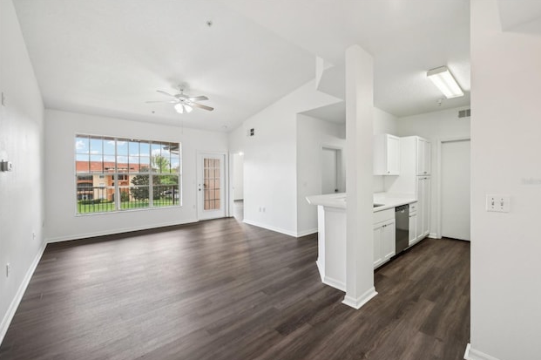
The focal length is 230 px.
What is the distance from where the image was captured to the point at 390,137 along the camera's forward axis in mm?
4492

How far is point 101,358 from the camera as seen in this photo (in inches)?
69.1

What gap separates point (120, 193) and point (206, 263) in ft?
11.9

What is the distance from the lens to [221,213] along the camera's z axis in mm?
7575

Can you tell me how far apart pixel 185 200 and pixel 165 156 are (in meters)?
1.35

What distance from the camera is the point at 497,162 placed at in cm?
157

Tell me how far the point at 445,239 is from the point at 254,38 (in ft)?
17.1

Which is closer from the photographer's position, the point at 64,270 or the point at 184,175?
the point at 64,270

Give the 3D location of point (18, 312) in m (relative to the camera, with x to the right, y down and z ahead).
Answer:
(-2.53, 1.33, 2.38)

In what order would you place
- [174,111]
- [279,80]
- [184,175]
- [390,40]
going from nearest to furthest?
[390,40] < [279,80] < [174,111] < [184,175]

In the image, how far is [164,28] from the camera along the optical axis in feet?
9.74

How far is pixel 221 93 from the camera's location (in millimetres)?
4936

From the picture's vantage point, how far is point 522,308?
4.88 feet

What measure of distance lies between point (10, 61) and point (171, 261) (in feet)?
9.91

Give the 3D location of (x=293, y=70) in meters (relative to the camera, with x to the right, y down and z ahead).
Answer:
(0.42, -2.00, 4.26)

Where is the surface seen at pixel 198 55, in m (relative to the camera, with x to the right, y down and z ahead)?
(-1.08, -1.87, 3.54)

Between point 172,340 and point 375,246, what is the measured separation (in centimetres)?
257

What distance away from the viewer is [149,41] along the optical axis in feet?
10.4

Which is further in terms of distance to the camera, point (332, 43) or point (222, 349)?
point (332, 43)

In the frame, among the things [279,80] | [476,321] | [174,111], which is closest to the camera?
[476,321]

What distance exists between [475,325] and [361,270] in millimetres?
973

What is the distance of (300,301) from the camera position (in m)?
2.53
